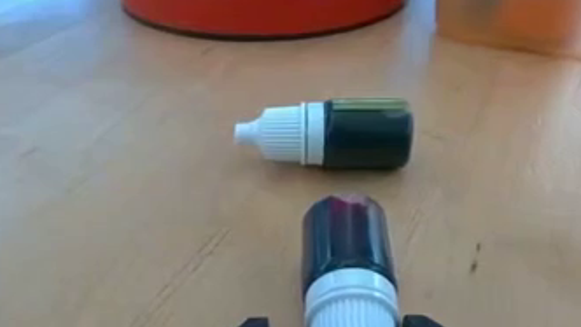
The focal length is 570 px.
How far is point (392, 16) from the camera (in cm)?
27.5
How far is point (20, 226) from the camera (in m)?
0.15
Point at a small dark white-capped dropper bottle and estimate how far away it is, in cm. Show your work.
Location: (352, 315)
Endpoints: (304, 311), (395, 306)
Size in pixels = √((395 − 304)² + (311 − 306)²) = 91 px
True size ≈ 1.6 cm
Distance = focal length × true size ÷ size in pixels = 570 × 1.6 ÷ 91 = 10.0 cm
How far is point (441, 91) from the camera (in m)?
0.21
